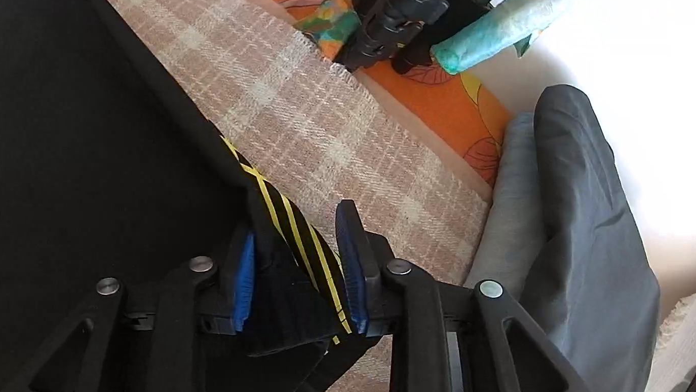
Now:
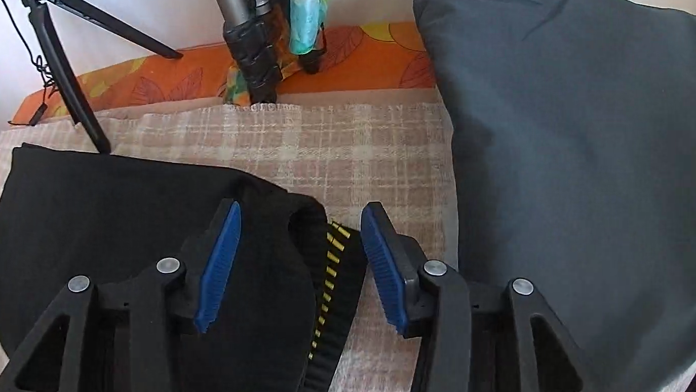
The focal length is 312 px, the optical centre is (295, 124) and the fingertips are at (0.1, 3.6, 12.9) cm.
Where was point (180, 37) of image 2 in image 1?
out of view
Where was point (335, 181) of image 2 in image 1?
[372, 224]
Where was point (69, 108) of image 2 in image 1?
out of view
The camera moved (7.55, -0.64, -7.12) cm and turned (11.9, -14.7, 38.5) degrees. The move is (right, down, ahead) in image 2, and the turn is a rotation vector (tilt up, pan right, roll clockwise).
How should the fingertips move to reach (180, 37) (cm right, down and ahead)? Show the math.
In image 1: out of view, so can't triangulate
Estimated depth ≈ 32.0 cm
Right of the camera ≈ -12.9 cm
Down from the camera ≈ -9.6 cm
From the fingertips = (right, down, depth) − fingertips = (-12.9, -9.6, 32.0) − (0.1, 3.6, 12.9) = (-13.0, -13.2, 19.1) cm
Between the fingers? no
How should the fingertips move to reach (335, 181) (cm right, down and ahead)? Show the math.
In image 1: (372, 224)
Lens distortion: small
Without the rotation = (372, 224) rotated by (-11.9, 14.7, -38.5) degrees = (551, 198)
Shift in x = 551 − 335 = 216 px
Pixels from centre = 551 − 295 = 256 px
Depth = (focal length × move right − pixels from centre × move ahead) ÷ shift = (312 × 7.55 − 256 × (-7.12)) ÷ 216 = (2355.6 − (-1822.72)) ÷ 216 = 4178.32 ÷ 216 = 19.3 cm
Right of the camera = (x − centre x) × depth ÷ focal length = (335 − 295) × 19.3 ÷ 312 = 2.5 cm
Down from the camera = (y − centre y) × depth ÷ focal length = (181 − 124) × 19.3 ÷ 312 = 3.5 cm
From the fingertips = (right, down, depth) − fingertips = (2.5, 3.5, 19.3) − (0.1, 3.6, 12.9) = (2.4, -0.1, 6.4) cm
Between the fingers? no
